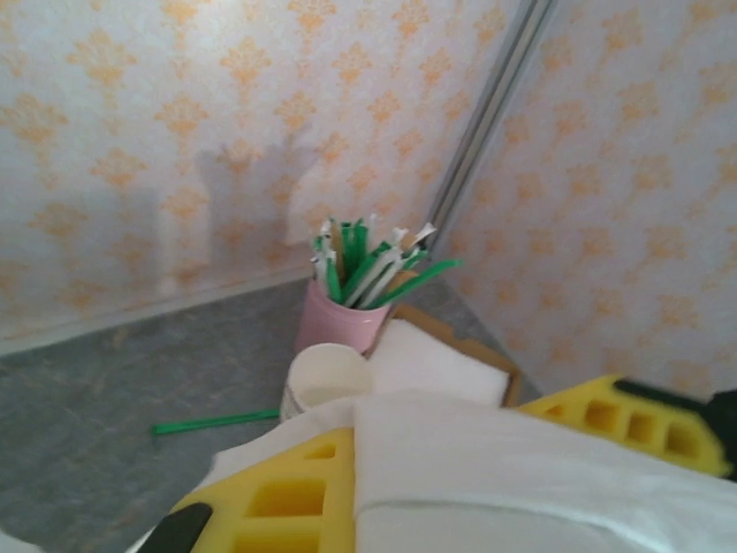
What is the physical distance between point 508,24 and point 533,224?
305 mm

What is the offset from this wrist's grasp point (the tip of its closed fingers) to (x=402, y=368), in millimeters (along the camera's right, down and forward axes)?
(57, 99, 574)

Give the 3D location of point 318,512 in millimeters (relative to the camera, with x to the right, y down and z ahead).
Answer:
(-7, 35, 68)

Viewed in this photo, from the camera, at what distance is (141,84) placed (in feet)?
1.52

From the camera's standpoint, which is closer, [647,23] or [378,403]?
[378,403]

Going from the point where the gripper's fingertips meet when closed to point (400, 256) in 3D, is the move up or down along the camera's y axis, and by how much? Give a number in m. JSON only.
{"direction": "up", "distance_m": 0.060}

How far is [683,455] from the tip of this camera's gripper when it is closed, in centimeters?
11.7

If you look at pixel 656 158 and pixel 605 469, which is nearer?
pixel 605 469

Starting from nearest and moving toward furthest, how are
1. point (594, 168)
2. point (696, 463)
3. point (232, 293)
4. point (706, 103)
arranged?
point (696, 463), point (706, 103), point (594, 168), point (232, 293)

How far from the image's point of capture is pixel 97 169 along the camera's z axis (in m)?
0.50

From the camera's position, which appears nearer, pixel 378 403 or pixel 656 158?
pixel 378 403

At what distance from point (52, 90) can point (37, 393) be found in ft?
1.14

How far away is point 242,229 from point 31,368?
319mm

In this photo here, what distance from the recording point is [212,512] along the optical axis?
0.197ft

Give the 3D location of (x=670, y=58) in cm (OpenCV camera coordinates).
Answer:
(36.9, -26.3, 53.8)

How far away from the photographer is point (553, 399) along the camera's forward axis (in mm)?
161

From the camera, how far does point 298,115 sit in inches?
23.26

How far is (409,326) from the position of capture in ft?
2.38

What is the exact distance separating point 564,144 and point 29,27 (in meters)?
0.66

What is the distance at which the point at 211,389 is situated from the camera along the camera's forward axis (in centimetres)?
59.5

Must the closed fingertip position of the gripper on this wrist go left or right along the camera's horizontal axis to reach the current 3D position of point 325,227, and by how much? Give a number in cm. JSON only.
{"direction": "left", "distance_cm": 4.7}

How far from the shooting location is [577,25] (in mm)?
616

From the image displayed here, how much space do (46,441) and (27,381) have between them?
87mm

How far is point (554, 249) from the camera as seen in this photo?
2.403 ft

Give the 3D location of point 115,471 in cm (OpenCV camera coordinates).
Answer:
(-27.5, 21.6, 49.9)

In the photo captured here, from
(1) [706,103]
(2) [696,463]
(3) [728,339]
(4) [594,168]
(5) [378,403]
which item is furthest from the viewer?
(4) [594,168]

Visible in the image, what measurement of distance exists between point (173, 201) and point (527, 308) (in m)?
0.60
